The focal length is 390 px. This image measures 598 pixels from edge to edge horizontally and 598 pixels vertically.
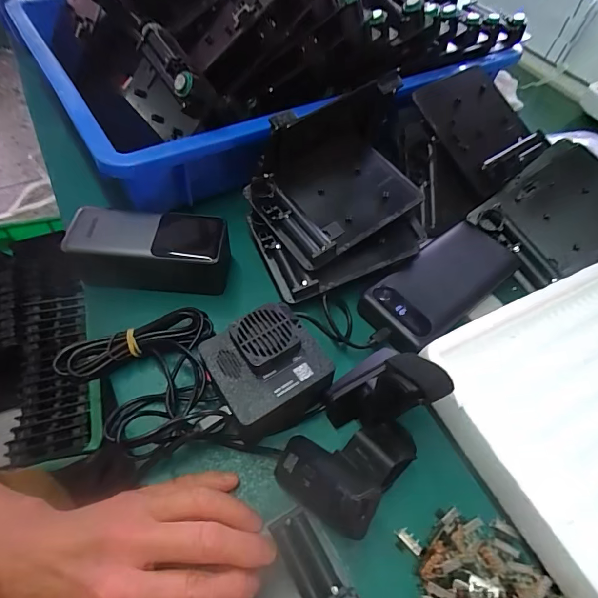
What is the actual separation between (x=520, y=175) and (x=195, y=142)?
1.077 feet

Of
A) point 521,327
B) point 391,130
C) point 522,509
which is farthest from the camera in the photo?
point 391,130

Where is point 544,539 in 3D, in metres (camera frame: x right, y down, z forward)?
(0.147, 0.144, 0.232)

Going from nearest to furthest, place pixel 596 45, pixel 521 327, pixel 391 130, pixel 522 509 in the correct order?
pixel 522 509 < pixel 521 327 < pixel 391 130 < pixel 596 45

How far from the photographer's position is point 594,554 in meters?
0.229

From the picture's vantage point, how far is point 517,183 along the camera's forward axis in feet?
1.323

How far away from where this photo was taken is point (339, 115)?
1.183 feet

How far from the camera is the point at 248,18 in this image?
1.111 feet

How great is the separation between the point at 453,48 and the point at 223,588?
57.6 centimetres

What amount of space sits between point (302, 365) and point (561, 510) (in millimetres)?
186

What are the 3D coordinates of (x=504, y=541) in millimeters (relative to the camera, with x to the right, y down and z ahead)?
(135, 160, 255)

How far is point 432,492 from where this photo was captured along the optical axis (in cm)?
29.9

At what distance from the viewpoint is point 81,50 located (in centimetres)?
44.2

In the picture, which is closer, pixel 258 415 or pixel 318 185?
pixel 258 415

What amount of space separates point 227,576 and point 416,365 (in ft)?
0.538

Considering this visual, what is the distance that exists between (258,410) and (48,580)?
0.449 feet

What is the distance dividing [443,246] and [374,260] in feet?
0.261

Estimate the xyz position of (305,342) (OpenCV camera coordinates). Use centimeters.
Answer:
(0.5, 3.2, 28.0)

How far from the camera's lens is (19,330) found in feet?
2.643

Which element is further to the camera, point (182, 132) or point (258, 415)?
point (182, 132)

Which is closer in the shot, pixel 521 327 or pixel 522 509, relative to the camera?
pixel 522 509

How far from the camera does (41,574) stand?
204mm

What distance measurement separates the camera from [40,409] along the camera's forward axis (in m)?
0.713
